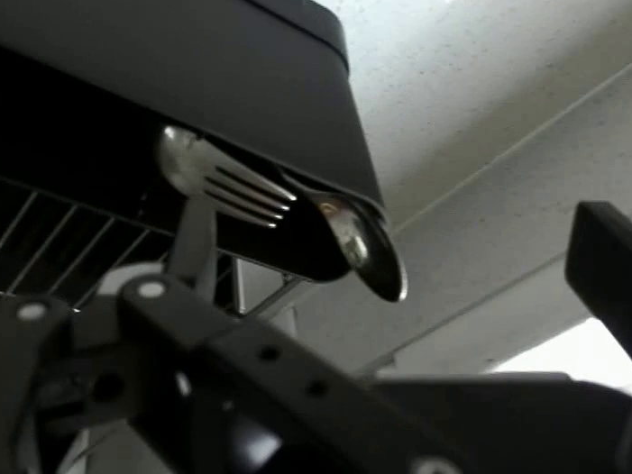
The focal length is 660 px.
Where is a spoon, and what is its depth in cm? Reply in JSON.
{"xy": [361, 244], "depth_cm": 27.5}
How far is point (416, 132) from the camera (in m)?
0.518
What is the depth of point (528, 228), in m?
0.498
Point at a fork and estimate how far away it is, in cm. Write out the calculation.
Location: (234, 186)
Edge pixels: (158, 144), (281, 220)
Apparent size = √((281 − 158)² + (220 − 144)²) = 145 px
Real size ≈ 5.5 cm
Distance from the camera = focal length × real size / apparent size = 660 × 5.5 / 145 = 25.0 cm
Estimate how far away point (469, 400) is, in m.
0.091
